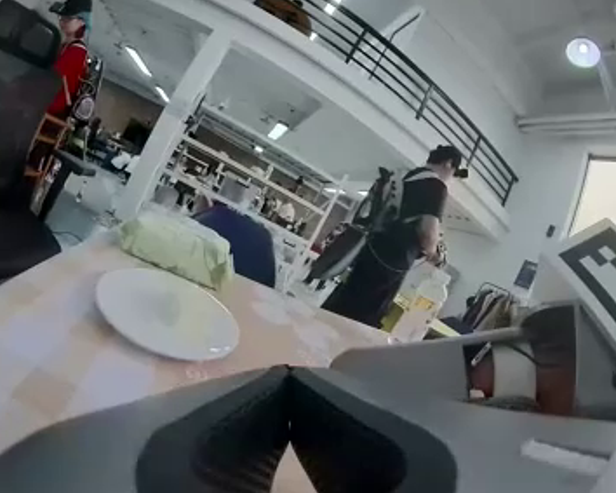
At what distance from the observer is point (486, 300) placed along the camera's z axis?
11.619 ft

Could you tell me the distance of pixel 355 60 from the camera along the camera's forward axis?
285.2 cm

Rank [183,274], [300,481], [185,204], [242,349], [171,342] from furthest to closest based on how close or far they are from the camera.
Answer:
1. [185,204]
2. [183,274]
3. [242,349]
4. [171,342]
5. [300,481]

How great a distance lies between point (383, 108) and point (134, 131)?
4.38 meters

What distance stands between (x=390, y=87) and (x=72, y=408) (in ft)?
12.64

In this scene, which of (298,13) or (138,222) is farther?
(298,13)

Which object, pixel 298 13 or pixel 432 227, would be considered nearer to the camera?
pixel 432 227

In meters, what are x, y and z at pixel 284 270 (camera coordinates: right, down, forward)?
(-0.281, 0.294, 3.145)

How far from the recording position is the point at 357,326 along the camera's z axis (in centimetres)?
54.8

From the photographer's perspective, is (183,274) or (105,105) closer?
(183,274)

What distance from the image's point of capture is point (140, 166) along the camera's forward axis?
2207 millimetres

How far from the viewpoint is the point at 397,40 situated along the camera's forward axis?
3029 mm

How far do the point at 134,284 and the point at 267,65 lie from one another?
10.041ft

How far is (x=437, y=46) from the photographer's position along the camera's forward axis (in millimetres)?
3163

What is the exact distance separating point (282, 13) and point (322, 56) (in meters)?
0.83

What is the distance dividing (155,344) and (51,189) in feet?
3.22

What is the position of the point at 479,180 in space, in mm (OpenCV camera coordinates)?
(2686, -1016, 3686)

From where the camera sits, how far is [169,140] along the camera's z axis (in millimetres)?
2250

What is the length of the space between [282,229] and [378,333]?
8.420 ft

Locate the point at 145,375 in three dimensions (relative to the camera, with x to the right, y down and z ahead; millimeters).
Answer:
(-112, 91, 154)

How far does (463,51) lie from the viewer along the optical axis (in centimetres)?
330.5

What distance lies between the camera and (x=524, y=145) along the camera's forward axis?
4144mm

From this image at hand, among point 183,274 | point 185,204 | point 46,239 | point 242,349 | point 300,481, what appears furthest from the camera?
point 185,204
